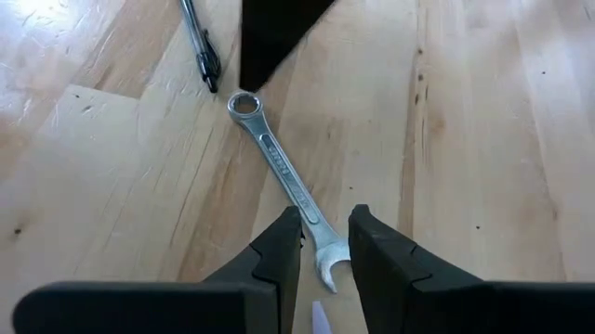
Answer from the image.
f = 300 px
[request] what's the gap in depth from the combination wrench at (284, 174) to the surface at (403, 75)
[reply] Roughly 4.7 cm
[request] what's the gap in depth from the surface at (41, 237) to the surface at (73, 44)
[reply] Roughly 5.1 cm
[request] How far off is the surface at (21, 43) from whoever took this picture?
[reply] Roughly 19.2 cm
